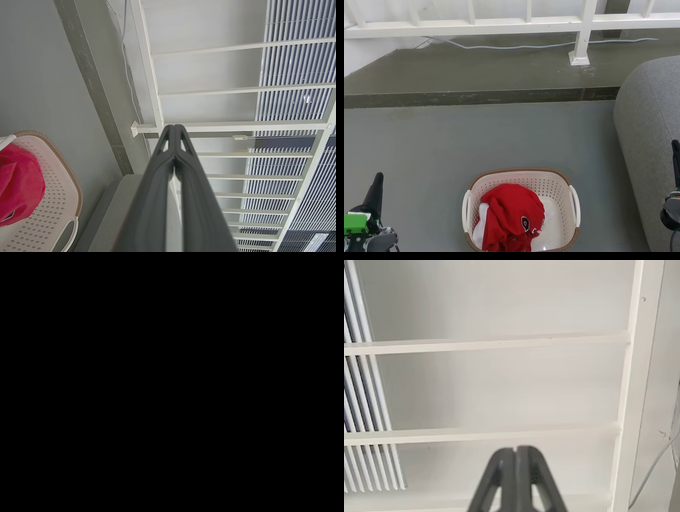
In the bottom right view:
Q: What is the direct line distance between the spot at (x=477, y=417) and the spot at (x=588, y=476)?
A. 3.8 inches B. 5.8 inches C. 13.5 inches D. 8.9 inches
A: C. 13.5 inches
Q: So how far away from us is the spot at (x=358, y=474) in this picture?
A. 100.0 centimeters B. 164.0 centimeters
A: A. 100.0 centimeters
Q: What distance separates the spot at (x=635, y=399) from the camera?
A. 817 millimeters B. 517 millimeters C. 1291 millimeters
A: A. 817 millimeters
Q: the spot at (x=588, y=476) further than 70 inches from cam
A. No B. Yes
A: A. No
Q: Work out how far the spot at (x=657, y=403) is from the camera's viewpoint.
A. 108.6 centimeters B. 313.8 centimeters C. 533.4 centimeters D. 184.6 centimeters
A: A. 108.6 centimeters
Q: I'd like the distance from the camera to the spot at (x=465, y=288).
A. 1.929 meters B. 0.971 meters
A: B. 0.971 meters
